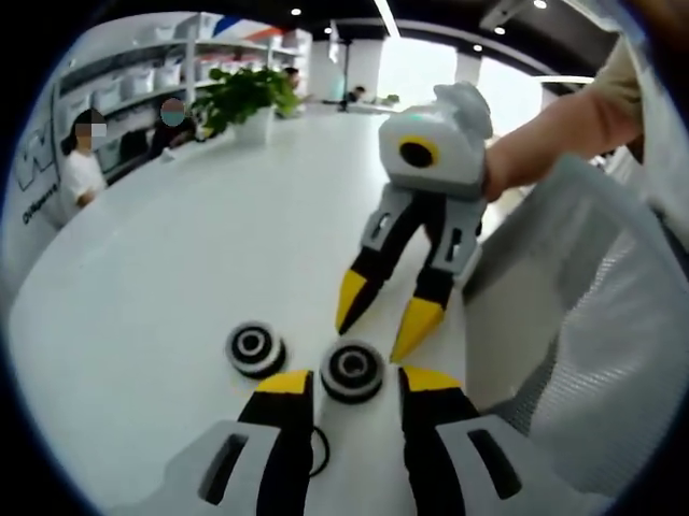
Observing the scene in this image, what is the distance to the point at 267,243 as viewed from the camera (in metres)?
0.258

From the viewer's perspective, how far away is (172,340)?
0.150 meters

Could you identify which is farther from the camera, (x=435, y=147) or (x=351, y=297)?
(x=351, y=297)

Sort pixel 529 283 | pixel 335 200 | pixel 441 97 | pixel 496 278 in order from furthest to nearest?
1. pixel 335 200
2. pixel 496 278
3. pixel 529 283
4. pixel 441 97

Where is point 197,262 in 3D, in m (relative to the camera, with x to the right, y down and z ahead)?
(-0.181, -0.001, 0.225)

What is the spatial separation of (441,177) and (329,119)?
4.246 feet

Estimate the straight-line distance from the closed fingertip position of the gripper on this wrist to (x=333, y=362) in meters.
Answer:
0.030

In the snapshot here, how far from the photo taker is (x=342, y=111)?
1.705 metres

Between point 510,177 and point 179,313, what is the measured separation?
35.6 centimetres

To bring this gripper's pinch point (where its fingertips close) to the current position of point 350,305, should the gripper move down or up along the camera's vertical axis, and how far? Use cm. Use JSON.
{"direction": "up", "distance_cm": 2.7}

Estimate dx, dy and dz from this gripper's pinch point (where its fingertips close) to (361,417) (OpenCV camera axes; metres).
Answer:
(0.003, 0.045, 0.013)

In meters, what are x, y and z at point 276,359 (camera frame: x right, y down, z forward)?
(-0.052, 0.066, 0.141)

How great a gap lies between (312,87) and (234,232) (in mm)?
5424

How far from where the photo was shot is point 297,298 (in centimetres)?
20.1

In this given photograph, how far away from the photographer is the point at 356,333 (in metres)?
0.179

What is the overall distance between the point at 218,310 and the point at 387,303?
0.157 meters

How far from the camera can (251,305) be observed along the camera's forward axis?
0.625 feet

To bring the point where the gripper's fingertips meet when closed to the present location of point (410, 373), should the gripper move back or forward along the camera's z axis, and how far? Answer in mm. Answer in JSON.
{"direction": "back", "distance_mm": 21}

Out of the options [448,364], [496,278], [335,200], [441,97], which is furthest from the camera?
[335,200]

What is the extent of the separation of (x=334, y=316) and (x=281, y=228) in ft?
0.487

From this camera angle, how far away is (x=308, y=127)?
2.983ft

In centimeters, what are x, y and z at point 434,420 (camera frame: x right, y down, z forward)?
(2.8, 5.3, 6.0)

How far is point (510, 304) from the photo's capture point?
0.644ft

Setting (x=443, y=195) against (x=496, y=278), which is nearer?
(x=443, y=195)

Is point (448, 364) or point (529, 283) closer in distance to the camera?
point (448, 364)

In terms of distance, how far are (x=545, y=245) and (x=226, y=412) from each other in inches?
12.30

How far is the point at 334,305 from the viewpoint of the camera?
199 mm
